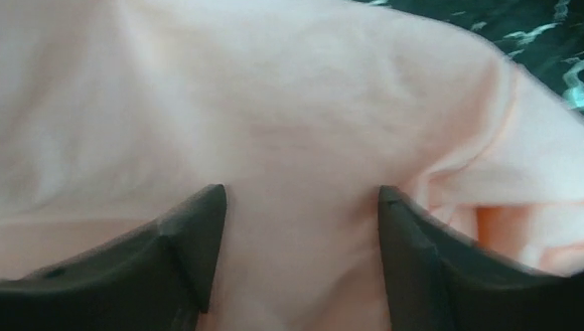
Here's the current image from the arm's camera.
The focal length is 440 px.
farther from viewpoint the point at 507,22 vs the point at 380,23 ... point at 507,22
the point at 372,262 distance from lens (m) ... 0.158
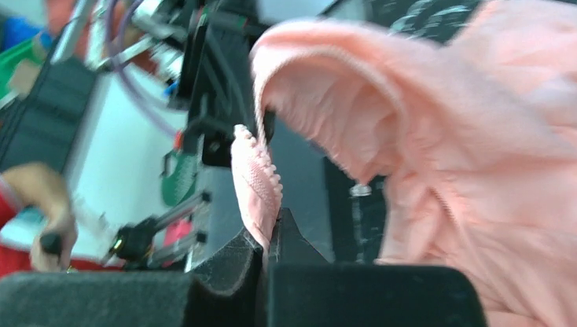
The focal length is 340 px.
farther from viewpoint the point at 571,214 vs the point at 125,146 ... point at 125,146
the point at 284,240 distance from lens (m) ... 0.101
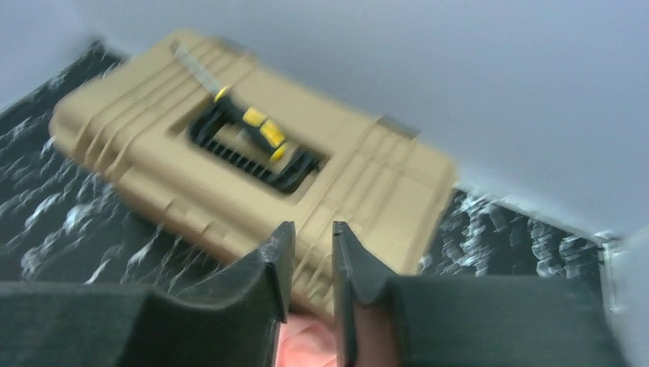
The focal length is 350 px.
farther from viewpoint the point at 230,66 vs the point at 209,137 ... point at 230,66
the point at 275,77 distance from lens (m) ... 0.451
